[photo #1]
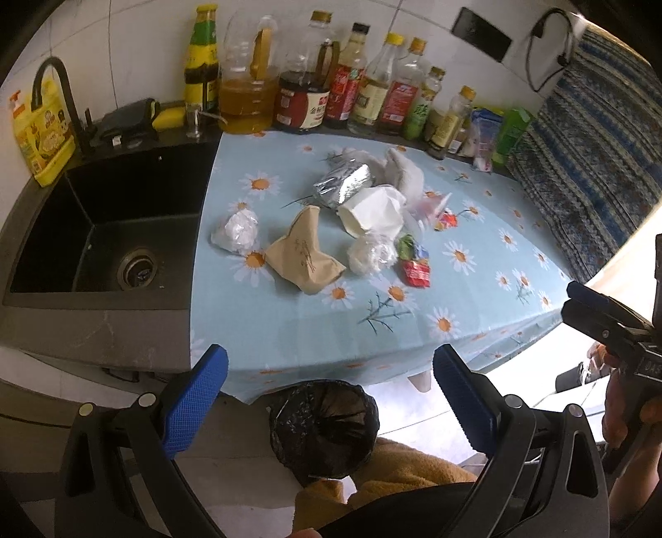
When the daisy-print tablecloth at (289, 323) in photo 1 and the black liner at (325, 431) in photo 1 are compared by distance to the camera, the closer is the daisy-print tablecloth.
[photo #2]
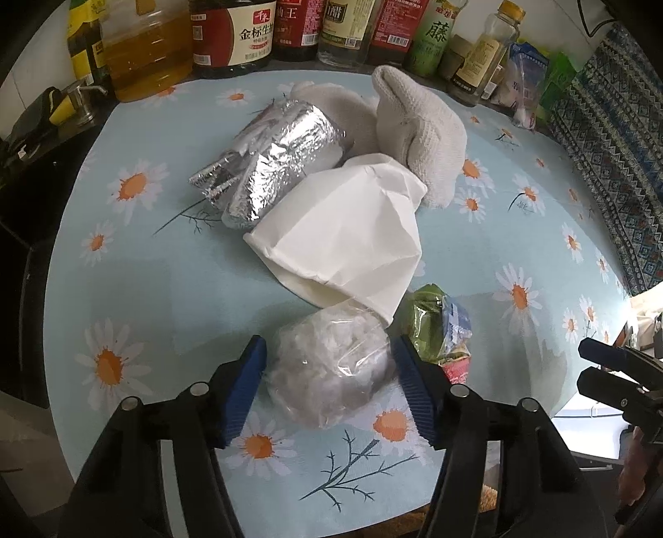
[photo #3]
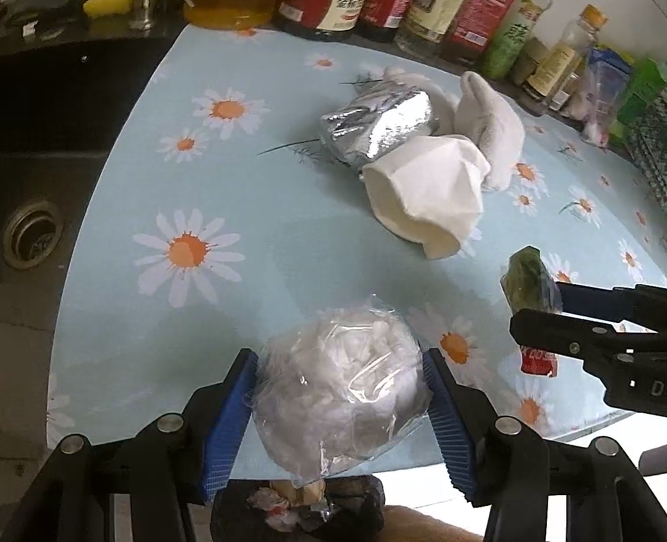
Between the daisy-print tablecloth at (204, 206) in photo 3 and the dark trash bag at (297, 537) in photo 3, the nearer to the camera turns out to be the daisy-print tablecloth.
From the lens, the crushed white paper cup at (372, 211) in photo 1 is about 322 mm away.
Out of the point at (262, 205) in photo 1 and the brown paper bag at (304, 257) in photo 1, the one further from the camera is the point at (262, 205) in photo 1.
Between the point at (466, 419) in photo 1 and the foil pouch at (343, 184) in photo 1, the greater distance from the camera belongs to the foil pouch at (343, 184) in photo 1.
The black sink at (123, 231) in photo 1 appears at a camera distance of 453 mm.
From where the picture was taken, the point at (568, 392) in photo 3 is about 219 mm away.
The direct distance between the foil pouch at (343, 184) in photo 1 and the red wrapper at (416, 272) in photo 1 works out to 147 mm.
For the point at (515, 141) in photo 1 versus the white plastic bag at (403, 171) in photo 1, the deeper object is the point at (515, 141) in photo 1.
